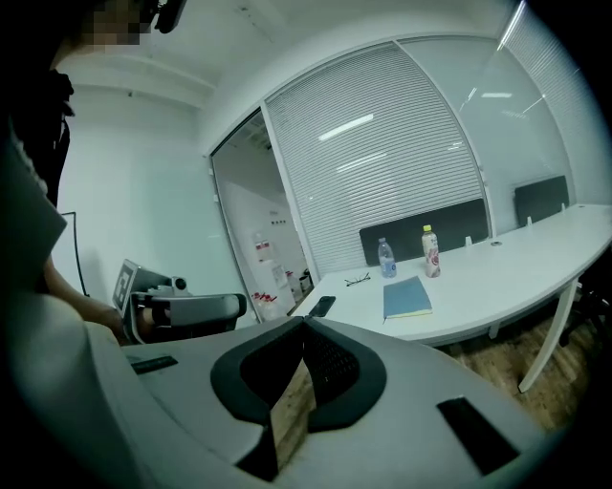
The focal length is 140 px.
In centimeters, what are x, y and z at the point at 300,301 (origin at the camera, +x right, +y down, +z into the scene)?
(-11.8, 95.9, 235.7)

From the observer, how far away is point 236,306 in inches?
4.39

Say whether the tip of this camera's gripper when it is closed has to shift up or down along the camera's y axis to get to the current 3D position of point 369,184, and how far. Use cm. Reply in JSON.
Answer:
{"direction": "up", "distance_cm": 41.9}

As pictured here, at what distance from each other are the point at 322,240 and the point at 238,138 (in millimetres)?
2519

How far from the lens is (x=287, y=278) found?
90.37 inches

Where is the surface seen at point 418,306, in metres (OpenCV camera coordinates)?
(0.335, 0.185, 0.355)

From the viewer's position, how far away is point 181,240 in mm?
1050

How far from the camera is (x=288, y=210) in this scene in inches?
124.60

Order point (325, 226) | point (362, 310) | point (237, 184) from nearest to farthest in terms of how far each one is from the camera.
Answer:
point (362, 310)
point (325, 226)
point (237, 184)

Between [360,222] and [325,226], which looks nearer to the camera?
[360,222]

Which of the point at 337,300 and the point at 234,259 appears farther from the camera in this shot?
the point at 234,259

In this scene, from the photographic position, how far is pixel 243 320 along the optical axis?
4.533 feet

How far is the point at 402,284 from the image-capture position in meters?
0.508

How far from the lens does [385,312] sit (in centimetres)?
40.4

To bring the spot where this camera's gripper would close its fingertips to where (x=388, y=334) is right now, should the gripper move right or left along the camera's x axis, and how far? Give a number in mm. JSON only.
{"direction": "right", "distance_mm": 225}

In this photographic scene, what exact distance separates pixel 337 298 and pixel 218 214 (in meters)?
1.494

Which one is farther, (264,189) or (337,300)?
(264,189)

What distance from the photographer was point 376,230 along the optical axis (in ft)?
2.610

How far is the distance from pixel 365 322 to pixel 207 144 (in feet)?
7.129

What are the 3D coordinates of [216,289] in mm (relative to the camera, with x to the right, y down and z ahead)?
(-891, 440, 1245)

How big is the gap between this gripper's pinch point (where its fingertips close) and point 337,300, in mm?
551

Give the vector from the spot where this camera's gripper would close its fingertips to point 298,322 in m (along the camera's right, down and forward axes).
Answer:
(0.000, 0.005, -0.005)

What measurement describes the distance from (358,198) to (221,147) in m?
1.610

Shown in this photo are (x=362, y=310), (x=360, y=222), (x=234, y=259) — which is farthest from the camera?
(x=234, y=259)

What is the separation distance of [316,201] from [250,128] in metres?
2.321

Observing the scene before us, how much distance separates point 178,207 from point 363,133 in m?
1.628

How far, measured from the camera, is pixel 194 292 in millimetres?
1059
